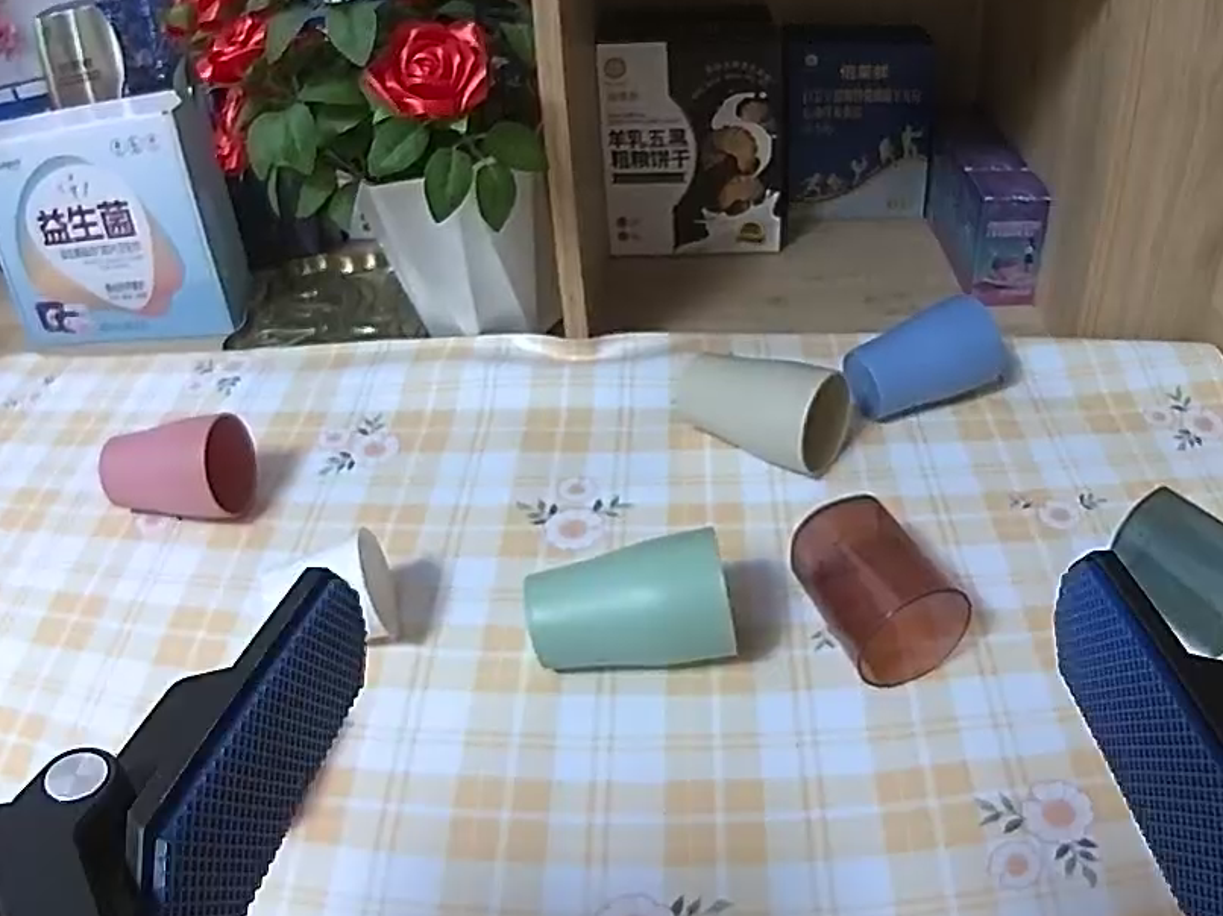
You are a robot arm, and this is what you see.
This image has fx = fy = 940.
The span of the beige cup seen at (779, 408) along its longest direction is 0.125 m.
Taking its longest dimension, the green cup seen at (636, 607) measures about 0.104 m.
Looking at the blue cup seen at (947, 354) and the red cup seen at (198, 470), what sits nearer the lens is the red cup.
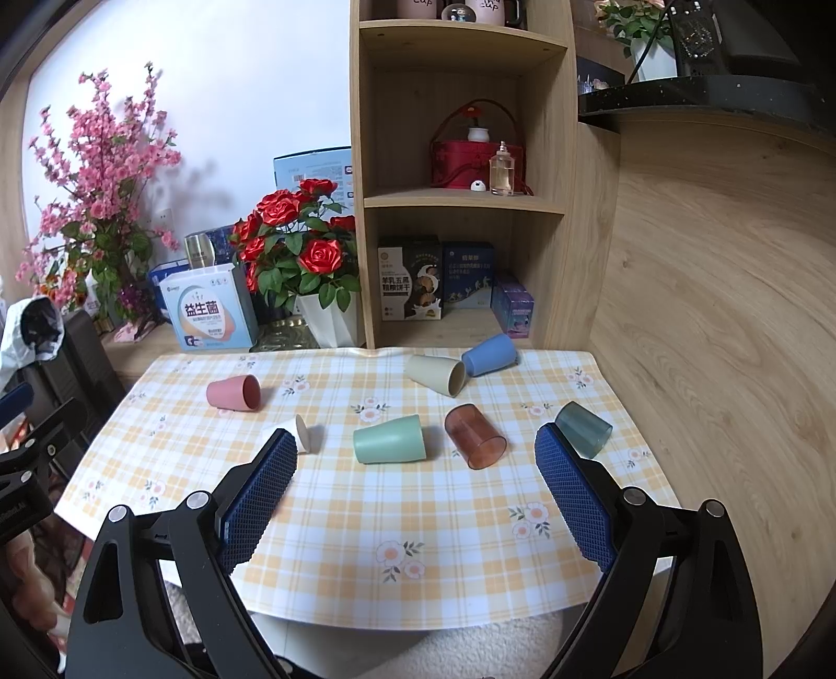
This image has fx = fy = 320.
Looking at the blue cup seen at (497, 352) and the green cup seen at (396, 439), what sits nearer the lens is the green cup.
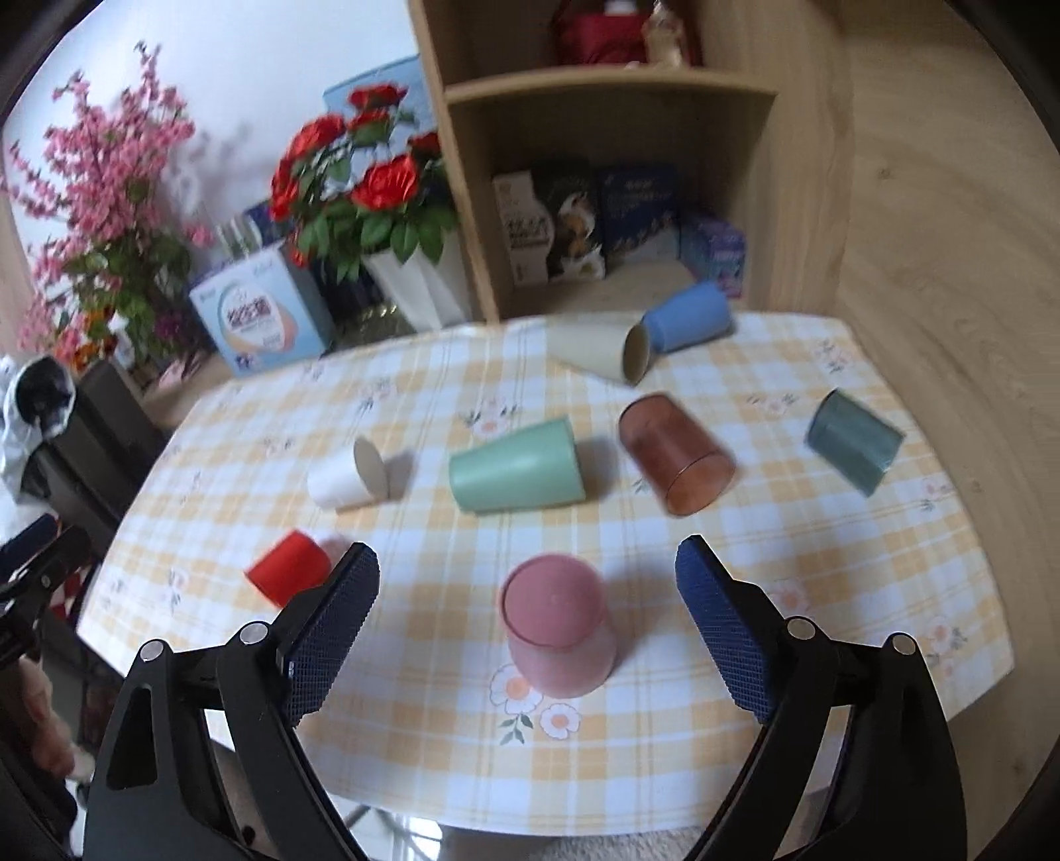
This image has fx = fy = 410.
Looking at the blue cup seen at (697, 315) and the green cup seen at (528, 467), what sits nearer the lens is the green cup.
